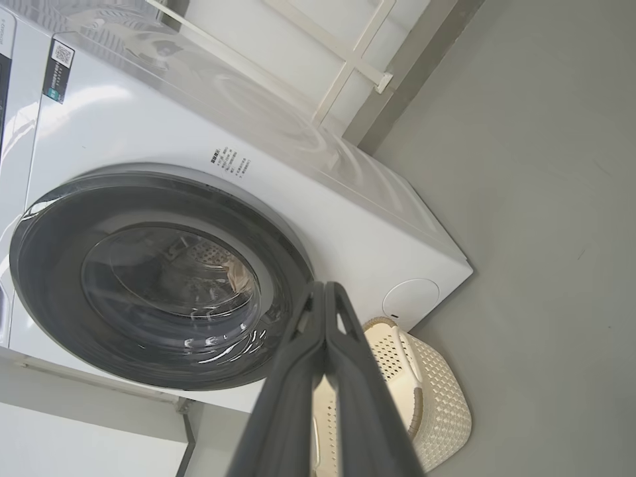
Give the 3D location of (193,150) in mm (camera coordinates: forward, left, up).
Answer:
(398, 154, 109)

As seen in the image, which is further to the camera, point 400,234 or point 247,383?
point 247,383

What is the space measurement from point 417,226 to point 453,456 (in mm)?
347

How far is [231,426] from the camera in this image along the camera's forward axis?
1.278m

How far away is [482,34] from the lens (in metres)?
0.879

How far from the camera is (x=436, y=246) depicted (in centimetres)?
52.2

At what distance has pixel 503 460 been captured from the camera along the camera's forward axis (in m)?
0.409

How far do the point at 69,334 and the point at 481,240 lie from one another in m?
0.727

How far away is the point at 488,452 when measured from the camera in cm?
43.0

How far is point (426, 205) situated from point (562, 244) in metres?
0.339

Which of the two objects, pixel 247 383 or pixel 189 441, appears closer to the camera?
pixel 247 383

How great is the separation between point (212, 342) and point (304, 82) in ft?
2.865

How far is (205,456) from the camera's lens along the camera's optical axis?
4.708ft

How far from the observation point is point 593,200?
1.458ft

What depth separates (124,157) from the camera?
0.392 m

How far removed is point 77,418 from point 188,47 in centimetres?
168.7

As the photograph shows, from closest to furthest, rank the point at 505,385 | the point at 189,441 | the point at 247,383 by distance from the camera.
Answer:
the point at 505,385 → the point at 247,383 → the point at 189,441

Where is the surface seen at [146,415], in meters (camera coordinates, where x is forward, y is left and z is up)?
(1.663, 0.899, -0.928)

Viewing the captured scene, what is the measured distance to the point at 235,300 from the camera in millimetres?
636

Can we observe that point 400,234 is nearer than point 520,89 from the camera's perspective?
Yes

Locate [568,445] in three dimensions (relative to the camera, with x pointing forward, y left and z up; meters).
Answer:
(0.356, -0.281, -0.233)

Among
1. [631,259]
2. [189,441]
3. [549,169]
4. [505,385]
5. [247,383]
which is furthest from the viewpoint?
[189,441]

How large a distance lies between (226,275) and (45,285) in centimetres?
27.9
